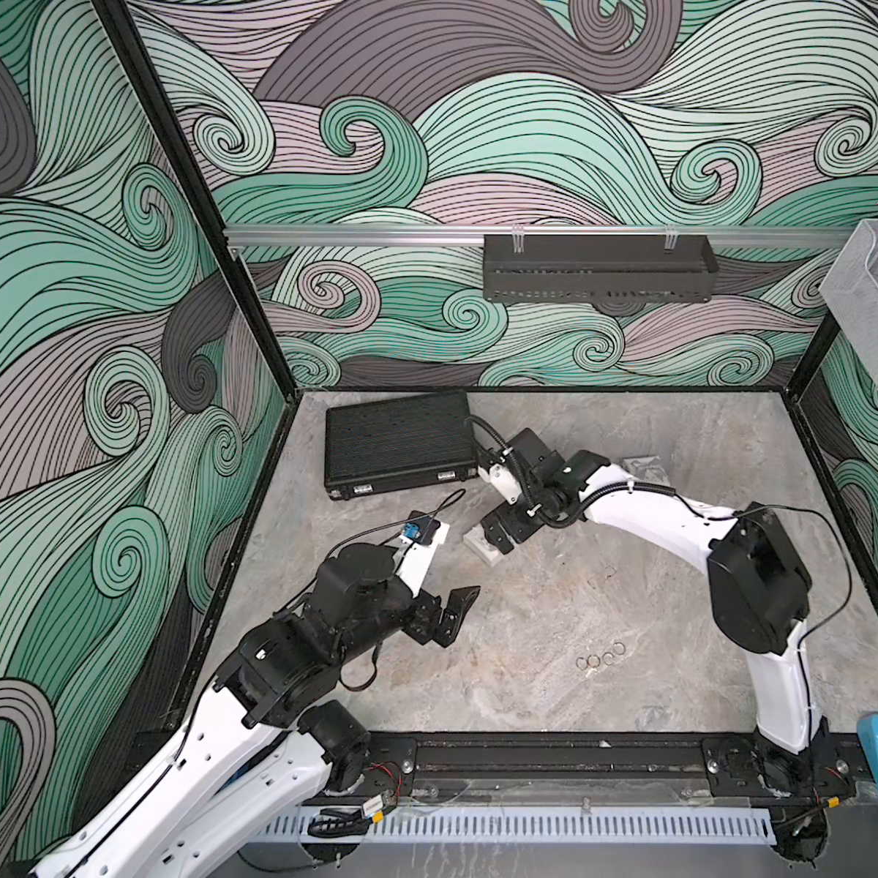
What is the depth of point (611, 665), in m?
0.845
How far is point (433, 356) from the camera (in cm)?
124.3
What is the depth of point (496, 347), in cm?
120.0
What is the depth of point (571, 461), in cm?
68.7
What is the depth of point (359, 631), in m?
0.545
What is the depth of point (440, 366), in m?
1.229
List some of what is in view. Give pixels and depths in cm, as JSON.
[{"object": "black base rail", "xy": [731, 759], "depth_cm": 74.8}, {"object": "black ribbed briefcase", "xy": [372, 449], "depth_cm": 105.0}]
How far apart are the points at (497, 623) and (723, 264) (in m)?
0.795
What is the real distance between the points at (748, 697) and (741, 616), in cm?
39.5
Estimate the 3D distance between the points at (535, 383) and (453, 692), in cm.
70.4
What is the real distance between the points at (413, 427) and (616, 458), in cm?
42.4
